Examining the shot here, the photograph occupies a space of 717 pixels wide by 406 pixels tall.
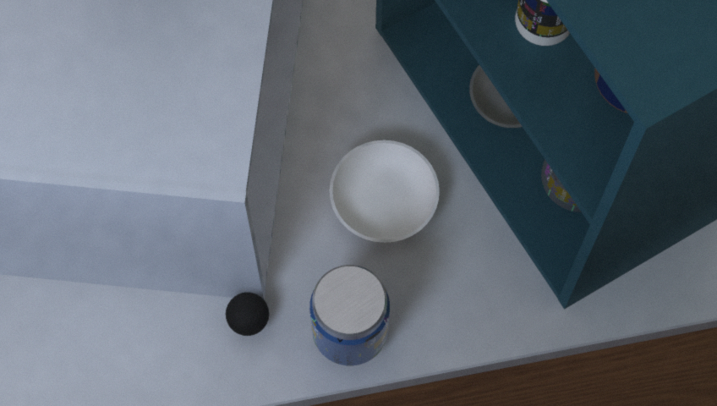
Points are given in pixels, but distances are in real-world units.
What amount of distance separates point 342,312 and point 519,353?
0.188m

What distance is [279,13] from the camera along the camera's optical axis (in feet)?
4.824

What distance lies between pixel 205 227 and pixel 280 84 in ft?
0.933

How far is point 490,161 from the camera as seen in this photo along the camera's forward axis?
4.632 feet

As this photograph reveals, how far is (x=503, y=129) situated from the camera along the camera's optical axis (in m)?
1.424

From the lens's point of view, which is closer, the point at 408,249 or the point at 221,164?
the point at 221,164

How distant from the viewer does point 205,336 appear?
53.59 inches

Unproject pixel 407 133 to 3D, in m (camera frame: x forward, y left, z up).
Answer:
(1.434, -0.048, 0.068)

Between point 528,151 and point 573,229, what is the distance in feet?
0.289

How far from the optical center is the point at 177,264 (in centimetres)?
129.7

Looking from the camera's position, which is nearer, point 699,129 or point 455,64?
point 699,129

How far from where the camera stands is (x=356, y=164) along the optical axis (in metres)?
1.409

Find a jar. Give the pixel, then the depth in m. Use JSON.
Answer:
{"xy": [349, 315], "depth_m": 1.269}

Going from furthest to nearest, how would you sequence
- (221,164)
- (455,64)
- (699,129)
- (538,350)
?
(455,64)
(538,350)
(221,164)
(699,129)

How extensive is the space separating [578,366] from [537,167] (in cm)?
64.7

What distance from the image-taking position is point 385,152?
1.412 metres

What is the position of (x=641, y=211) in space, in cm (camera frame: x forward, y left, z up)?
(119.0, -22.8, -0.6)

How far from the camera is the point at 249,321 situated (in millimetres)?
1329

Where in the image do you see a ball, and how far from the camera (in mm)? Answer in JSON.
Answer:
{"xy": [247, 314], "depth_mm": 1328}
